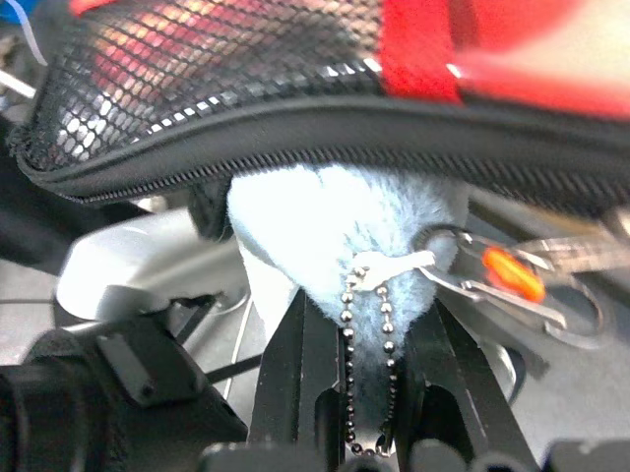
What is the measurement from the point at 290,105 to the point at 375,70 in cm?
1.6

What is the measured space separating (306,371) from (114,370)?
0.179 m

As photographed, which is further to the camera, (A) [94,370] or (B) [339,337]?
(A) [94,370]

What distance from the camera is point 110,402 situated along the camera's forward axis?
0.187 meters

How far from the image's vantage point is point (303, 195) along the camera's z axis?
0.069 metres

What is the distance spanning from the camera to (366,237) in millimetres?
68

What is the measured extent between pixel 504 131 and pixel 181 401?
0.208 meters

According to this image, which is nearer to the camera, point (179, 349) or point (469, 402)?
point (469, 402)

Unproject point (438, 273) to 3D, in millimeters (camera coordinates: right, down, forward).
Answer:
(23, 7, 68)

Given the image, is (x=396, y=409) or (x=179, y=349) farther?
(x=179, y=349)

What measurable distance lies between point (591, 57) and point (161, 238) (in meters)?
0.330

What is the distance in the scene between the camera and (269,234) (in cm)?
7.4

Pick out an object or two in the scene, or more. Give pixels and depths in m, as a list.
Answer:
- grey-white fluffy charm [344,231]: 0.068 m

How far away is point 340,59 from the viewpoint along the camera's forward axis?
66 millimetres

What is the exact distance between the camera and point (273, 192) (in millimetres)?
73

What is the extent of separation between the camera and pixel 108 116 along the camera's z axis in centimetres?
10.2

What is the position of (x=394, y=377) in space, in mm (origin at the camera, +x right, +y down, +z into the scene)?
(16, 26, 71)

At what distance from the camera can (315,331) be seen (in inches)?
2.72
